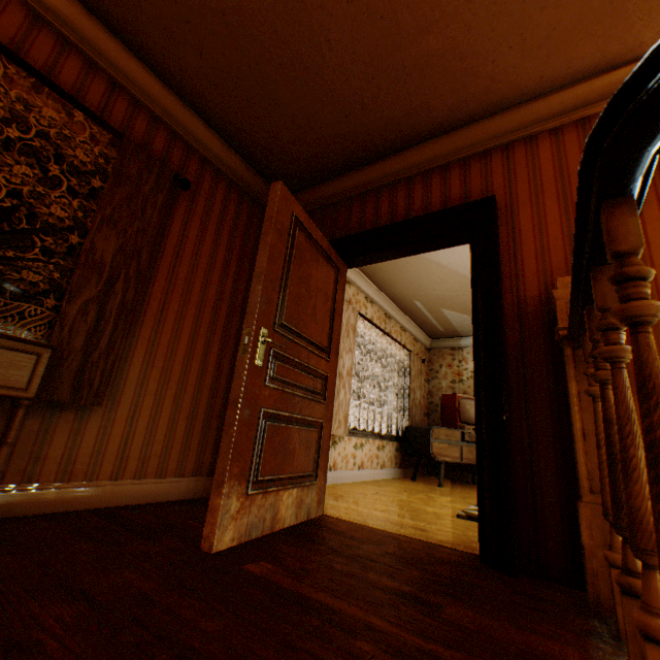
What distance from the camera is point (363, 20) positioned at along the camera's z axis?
2160 mm

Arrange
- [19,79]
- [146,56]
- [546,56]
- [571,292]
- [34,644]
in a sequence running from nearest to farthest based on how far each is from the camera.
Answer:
[34,644] → [571,292] → [19,79] → [546,56] → [146,56]

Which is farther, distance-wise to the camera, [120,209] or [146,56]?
[146,56]

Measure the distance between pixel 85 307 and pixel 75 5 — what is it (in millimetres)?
2032

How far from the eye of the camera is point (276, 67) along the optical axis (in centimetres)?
250

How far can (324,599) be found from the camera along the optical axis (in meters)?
1.28

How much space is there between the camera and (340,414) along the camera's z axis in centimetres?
453

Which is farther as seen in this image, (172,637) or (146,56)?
(146,56)

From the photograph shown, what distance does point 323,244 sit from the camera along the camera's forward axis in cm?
288

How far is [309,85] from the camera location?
2600mm

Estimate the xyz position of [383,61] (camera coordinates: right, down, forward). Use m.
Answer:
(0.38, -1.94, 2.38)

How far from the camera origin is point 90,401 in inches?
81.7

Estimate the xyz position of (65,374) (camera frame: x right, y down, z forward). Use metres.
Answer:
(-1.59, 0.27, 1.99)

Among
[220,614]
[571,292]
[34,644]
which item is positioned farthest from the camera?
[571,292]

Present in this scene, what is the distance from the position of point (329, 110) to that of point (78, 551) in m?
3.32

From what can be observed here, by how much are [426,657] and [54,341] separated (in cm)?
234

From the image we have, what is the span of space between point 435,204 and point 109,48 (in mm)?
2731

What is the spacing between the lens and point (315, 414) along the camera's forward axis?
2621mm

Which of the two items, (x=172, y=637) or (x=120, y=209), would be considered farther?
(x=120, y=209)

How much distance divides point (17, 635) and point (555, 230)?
313 centimetres

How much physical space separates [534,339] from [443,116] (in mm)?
1965

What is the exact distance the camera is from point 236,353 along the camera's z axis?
3.25 m

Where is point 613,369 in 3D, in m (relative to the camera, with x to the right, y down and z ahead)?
(0.82, 0.11, 0.95)
